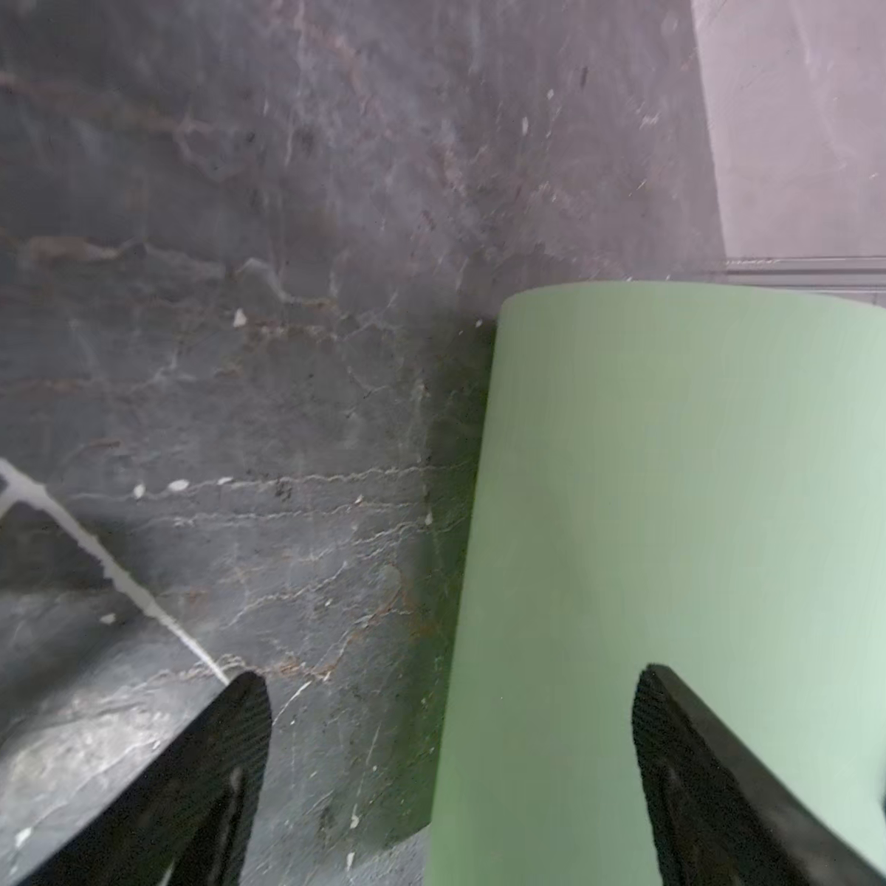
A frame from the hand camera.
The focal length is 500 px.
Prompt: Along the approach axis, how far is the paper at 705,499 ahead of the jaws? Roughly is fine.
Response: 24 mm or so.

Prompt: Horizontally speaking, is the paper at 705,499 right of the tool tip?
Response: yep

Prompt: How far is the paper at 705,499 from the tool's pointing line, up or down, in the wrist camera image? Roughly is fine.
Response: Moving 27 mm up aligns it.

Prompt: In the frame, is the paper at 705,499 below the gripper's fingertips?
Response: Nope.

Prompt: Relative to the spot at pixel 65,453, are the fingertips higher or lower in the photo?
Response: In the photo, the fingertips appear lower than the spot at pixel 65,453.

